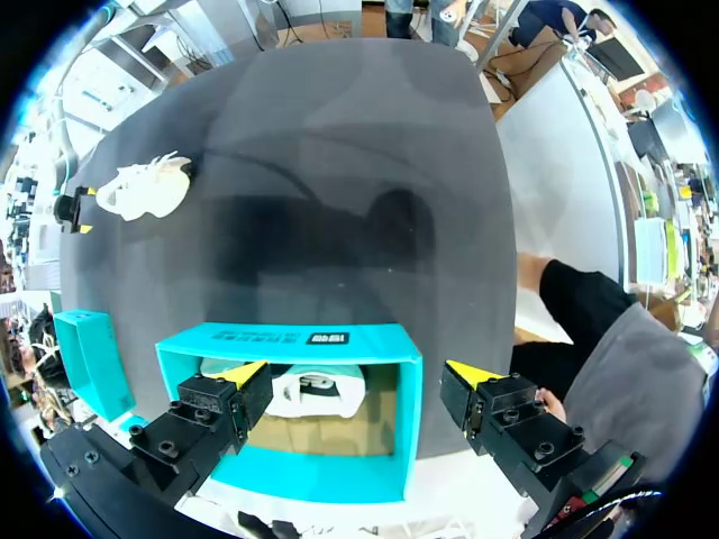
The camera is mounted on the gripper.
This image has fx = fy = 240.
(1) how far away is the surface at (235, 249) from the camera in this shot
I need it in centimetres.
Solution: 37.8 centimetres from the camera.
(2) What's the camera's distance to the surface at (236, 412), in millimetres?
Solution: 69 millimetres from the camera.
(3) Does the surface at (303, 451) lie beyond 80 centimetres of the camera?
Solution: No.
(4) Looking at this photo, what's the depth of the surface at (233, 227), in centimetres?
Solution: Roughly 37.6 centimetres from the viewpoint.
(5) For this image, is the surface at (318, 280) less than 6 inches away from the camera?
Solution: No.
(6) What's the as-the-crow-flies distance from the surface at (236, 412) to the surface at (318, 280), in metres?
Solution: I'd say 0.314 metres.
